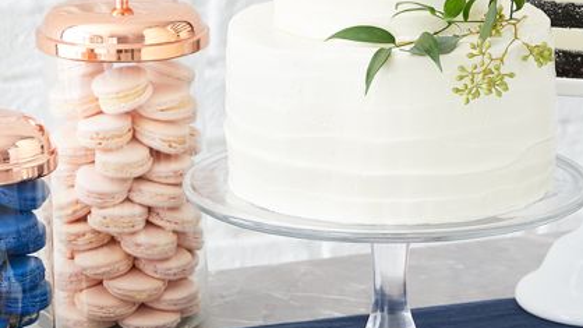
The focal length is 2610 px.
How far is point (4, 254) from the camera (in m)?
1.730
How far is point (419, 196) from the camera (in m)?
1.673
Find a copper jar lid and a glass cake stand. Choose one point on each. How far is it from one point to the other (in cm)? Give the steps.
Copper jar lid: at (122, 27), depth ≈ 180.3 cm
Glass cake stand: at (391, 317), depth ≈ 179.5 cm
Gap in the image plane ≈ 27.3 cm
Depth gap = 180.3 − 179.5 = 0.8 cm
Straight-line distance = √(gap in the image plane² + depth gap²) = √(27.3² + 0.8²) = 27.3 cm
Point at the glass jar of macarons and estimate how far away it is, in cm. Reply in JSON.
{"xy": [126, 162], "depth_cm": 180.5}
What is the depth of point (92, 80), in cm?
180.8
